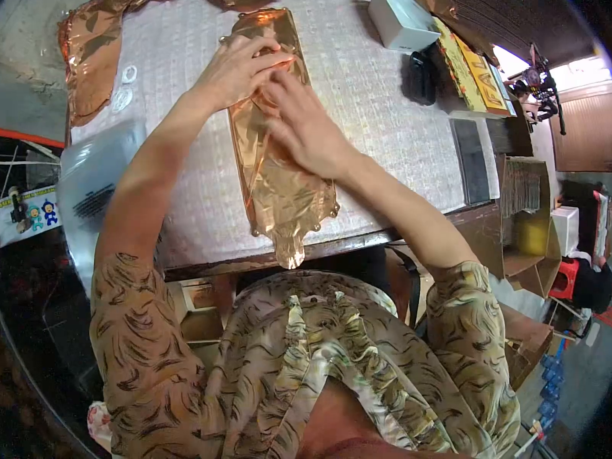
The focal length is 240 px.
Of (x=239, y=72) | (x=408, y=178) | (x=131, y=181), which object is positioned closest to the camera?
(x=131, y=181)

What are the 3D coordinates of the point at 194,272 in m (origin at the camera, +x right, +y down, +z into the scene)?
(-0.170, 0.067, 0.329)

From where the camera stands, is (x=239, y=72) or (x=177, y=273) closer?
(x=239, y=72)

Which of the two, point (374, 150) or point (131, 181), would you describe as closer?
point (131, 181)

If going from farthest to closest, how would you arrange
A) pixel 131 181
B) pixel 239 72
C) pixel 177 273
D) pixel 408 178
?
pixel 408 178, pixel 177 273, pixel 239 72, pixel 131 181

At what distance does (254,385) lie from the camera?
0.184 metres

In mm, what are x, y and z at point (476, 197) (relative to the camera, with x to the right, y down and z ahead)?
(340, -62, 374)

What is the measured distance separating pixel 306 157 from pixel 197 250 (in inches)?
8.20

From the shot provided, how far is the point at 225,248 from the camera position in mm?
334

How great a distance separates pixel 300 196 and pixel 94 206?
352 mm

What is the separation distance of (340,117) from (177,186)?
27.6cm

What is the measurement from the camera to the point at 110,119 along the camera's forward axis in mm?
283

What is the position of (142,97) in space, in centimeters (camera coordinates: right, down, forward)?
(-28.2, -23.5, 29.2)

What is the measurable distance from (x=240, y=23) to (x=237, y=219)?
1.194 feet

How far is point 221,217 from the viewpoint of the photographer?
0.334 metres

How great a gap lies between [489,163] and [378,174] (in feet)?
1.017

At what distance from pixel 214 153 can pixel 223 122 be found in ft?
0.168

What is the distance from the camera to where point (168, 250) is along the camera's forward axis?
0.321 metres

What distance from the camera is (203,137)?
318mm

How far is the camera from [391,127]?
34.7cm

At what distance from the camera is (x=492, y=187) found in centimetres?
37.3

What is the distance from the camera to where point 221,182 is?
12.91 inches

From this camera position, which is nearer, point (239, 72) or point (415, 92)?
point (239, 72)
